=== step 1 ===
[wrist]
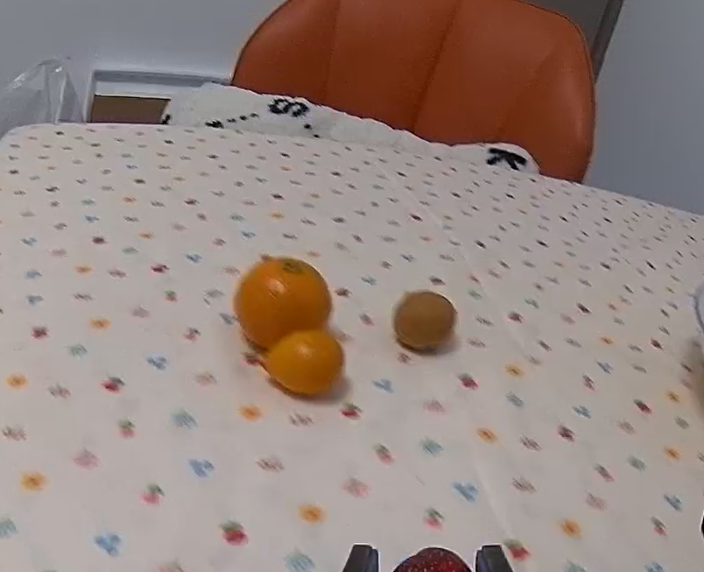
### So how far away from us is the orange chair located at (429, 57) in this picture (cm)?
85.9cm

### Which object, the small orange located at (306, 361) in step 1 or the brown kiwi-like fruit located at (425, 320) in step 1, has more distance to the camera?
the brown kiwi-like fruit

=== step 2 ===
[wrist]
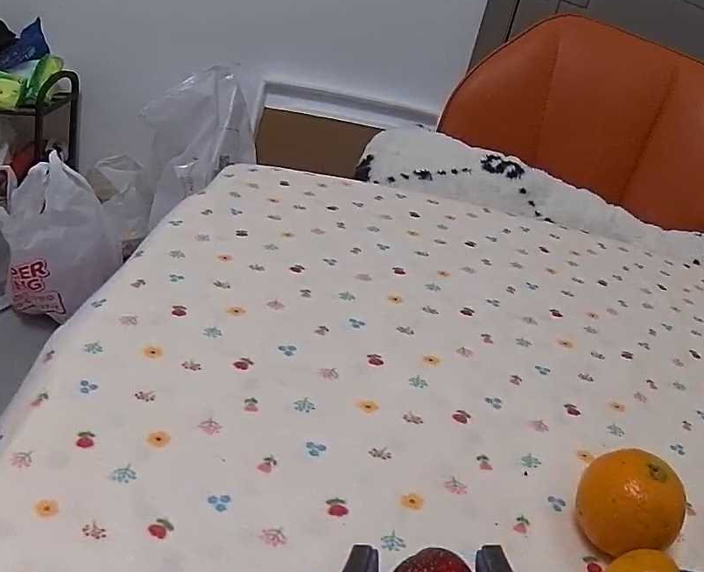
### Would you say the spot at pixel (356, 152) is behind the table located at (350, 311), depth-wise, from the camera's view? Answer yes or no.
yes

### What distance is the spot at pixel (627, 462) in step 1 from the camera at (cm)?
24.0cm

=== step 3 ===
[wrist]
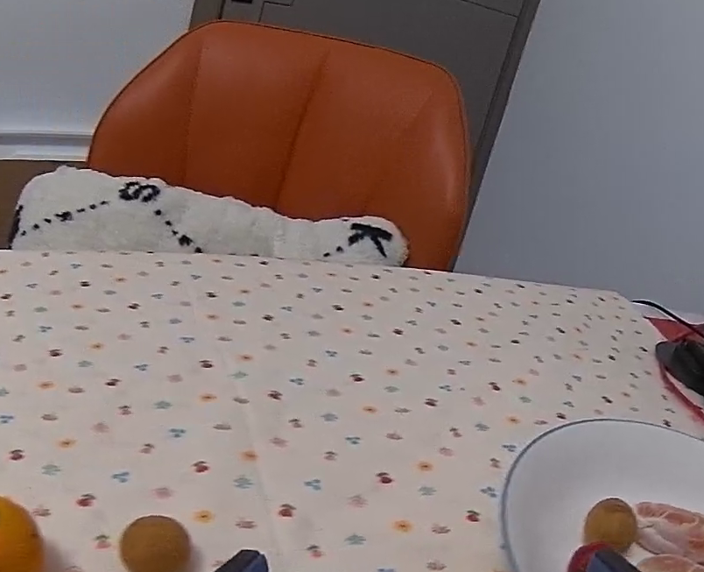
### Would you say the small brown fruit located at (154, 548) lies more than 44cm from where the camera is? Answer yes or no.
no

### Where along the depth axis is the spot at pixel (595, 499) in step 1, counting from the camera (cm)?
21.7cm

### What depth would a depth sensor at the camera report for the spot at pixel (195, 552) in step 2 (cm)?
17.6cm

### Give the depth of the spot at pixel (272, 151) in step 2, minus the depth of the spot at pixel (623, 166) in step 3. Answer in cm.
30.4cm

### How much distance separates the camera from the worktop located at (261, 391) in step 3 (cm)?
34.8cm

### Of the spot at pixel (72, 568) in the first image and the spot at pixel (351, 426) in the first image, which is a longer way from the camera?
the spot at pixel (351, 426) in the first image

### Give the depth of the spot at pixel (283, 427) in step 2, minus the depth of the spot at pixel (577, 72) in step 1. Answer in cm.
-54.2cm

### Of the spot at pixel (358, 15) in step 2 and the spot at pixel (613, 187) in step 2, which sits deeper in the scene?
the spot at pixel (358, 15) in step 2

